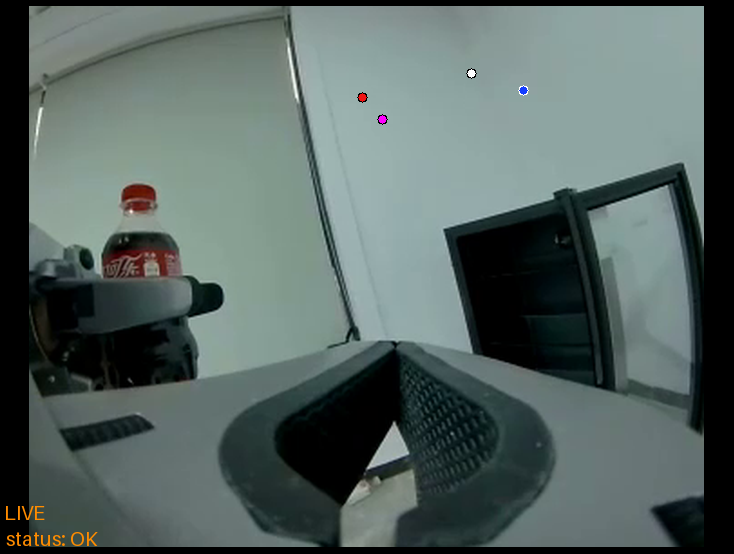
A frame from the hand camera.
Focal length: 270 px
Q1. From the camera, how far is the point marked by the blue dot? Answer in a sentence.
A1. It's roughly 100.4 cm from the lens.

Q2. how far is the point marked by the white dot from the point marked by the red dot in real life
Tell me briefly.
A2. Around 66.1 cm, point to point.

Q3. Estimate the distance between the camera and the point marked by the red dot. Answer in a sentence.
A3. It's roughly 109.3 cm from the lens.

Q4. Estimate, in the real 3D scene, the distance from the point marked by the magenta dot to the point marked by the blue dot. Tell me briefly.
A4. Somewhere around 73.9 cm.

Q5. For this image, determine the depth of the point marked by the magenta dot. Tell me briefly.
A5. About 111.5 cm.

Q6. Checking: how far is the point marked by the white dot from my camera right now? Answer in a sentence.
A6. I'd say 115.8 cm.

